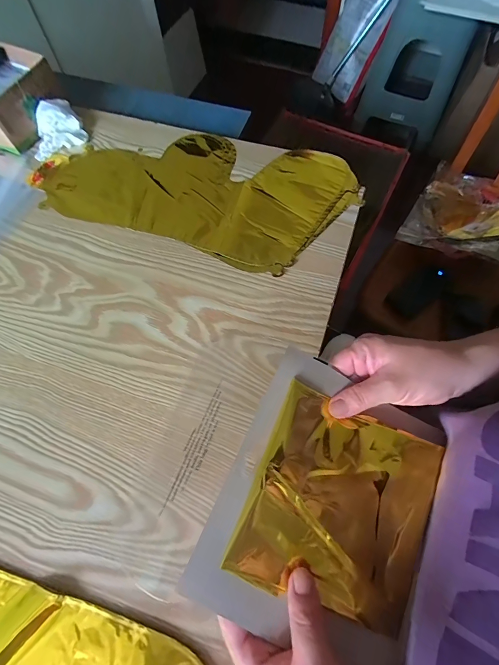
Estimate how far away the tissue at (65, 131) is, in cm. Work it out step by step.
Endpoints: (41, 100), (41, 163)
Actual size ~ 9.5 cm
Size in pixels = 163 - 100 = 63 px
Focal length ~ 330 px
Depth = focal length * actual size / size in pixels = 330 * 9.5 / 63 = 49.8 cm
